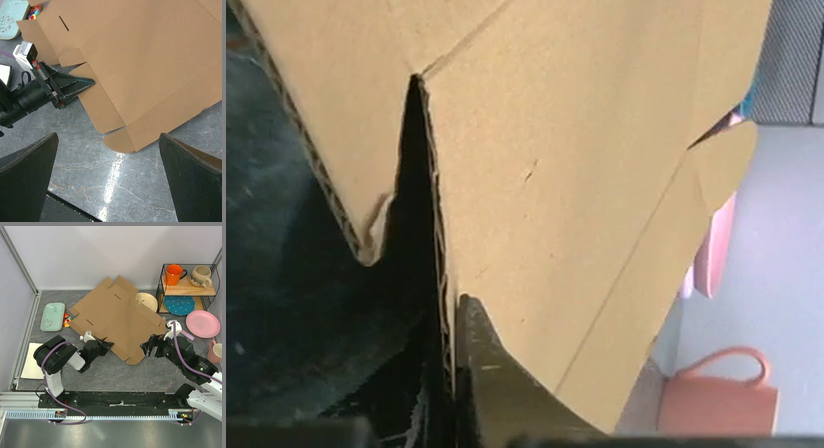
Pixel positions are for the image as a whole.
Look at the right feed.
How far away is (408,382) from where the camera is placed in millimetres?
92

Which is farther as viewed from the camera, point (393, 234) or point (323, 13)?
point (393, 234)

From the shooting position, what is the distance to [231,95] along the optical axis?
0.322 ft

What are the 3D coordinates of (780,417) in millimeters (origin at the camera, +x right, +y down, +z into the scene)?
(274, 209, 691)

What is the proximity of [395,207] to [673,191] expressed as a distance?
259 millimetres

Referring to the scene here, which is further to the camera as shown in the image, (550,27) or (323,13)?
(550,27)

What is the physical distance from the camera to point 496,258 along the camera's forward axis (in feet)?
0.624

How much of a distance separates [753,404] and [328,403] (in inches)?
21.12

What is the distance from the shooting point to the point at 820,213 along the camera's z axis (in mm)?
712

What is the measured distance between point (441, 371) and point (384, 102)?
58mm

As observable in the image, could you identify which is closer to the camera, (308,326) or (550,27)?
(308,326)

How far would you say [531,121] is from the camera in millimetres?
194

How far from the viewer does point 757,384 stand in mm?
603

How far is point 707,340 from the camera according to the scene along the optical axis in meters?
0.713

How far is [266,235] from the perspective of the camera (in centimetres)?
10.9

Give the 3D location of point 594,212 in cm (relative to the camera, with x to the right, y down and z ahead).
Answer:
(2.8, -0.5, 26.1)

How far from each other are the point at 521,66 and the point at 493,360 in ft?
0.343
